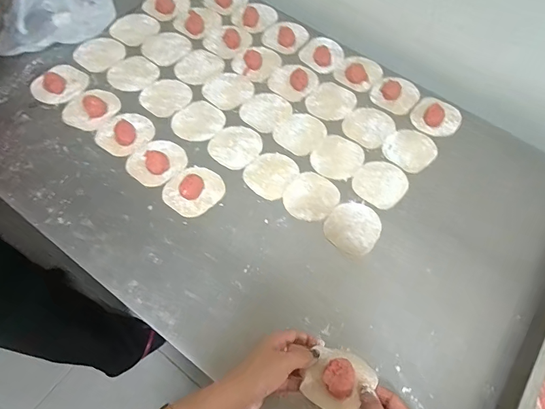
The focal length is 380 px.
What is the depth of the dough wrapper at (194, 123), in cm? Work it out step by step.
Edges: (170, 121), (225, 121)
Real size ≈ 9.4 cm
Size in pixels = 225 - 170 = 55 px
Depth = focal length * real size / size in pixels = 380 * 9.4 / 55 = 64.9 cm
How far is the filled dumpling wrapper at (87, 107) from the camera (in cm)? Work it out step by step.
Edges: (70, 126), (112, 93)
Real size ≈ 9.0 cm
Size in pixels = sqrt((112 - 70)^2 + (126 - 93)^2) = 53 px
Depth = focal length * real size / size in pixels = 380 * 9.0 / 53 = 64.5 cm
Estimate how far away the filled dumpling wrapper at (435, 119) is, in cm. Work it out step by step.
Edges: (414, 107), (458, 129)
Real size ≈ 8.7 cm
Size in pixels = sqrt((458 - 414)^2 + (129 - 107)^2) = 49 px
Depth = focal length * real size / size in pixels = 380 * 8.7 / 49 = 67.5 cm
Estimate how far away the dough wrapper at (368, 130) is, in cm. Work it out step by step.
Edges: (347, 115), (381, 146)
Real size ≈ 7.9 cm
Size in pixels = sqrt((381 - 347)^2 + (146 - 115)^2) = 46 px
Depth = focal length * real size / size in pixels = 380 * 7.9 / 46 = 65.3 cm
